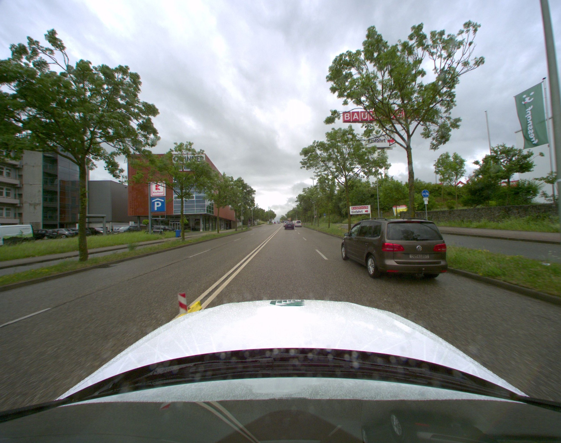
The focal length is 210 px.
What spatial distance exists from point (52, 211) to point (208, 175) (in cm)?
6334

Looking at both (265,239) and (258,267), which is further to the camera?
(265,239)

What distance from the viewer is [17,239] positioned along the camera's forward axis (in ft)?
56.6

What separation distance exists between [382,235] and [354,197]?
143 ft

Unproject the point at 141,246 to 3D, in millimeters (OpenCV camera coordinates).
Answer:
(-9858, 1766, 14457)

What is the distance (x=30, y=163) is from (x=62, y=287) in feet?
222

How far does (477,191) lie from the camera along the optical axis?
17.3m

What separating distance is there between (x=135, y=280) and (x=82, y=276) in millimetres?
2973

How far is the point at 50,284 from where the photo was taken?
6.44 m

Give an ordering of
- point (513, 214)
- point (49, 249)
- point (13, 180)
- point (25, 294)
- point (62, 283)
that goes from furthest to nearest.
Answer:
point (13, 180) > point (49, 249) > point (513, 214) > point (62, 283) > point (25, 294)

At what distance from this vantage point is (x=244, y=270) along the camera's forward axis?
6.67 m

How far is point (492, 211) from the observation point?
49.9ft

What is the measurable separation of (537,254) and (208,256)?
37.3 ft

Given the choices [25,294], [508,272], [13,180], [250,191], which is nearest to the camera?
[508,272]

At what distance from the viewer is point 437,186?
47.7 m

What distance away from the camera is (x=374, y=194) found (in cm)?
4874

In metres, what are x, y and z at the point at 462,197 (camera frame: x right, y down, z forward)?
(15.98, -1.99, 18.83)

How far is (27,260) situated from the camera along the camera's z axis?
12.3 m

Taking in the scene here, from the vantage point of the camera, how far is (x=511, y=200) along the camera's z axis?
14740mm

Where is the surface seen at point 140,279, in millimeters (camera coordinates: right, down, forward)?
(-4295, 1748, 6243)

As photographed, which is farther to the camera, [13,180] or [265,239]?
[13,180]

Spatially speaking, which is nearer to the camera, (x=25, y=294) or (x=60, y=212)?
(x=25, y=294)

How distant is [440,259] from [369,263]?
64.8 inches
